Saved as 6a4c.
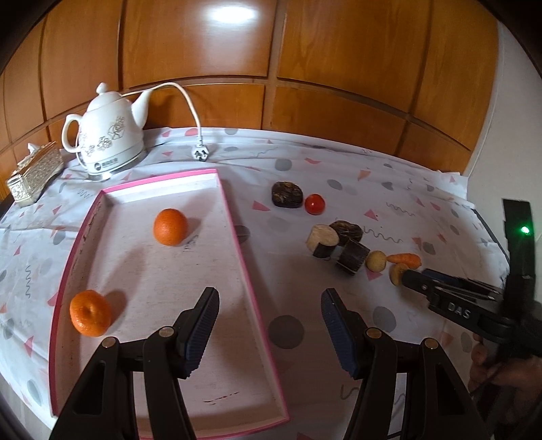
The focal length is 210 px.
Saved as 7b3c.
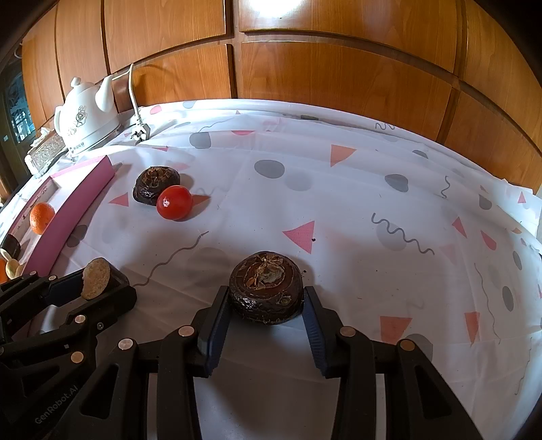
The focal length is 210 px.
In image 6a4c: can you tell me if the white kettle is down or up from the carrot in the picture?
up
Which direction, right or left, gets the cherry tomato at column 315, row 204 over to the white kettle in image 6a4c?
left
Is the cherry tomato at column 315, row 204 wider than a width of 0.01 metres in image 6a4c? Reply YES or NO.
YES.
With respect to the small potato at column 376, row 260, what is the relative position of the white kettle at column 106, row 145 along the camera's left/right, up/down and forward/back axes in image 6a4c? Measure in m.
0.419 left, then 0.195 up, then 0.059 forward
